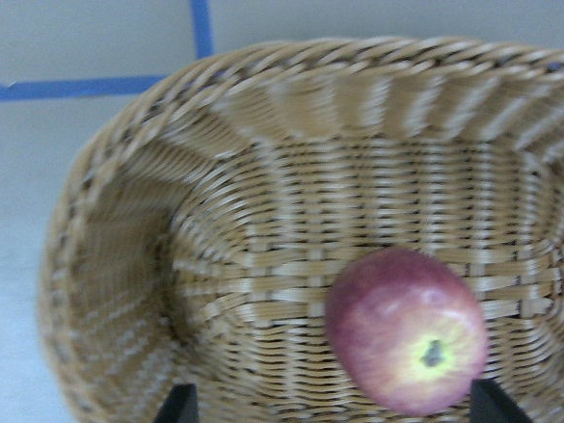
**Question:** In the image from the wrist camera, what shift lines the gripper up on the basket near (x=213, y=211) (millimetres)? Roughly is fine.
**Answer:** left 59 mm; up 58 mm

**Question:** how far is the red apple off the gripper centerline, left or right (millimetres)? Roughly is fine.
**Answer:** right 36 mm

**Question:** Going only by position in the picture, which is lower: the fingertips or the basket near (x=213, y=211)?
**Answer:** the fingertips

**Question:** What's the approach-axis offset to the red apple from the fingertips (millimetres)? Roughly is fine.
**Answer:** 39 mm

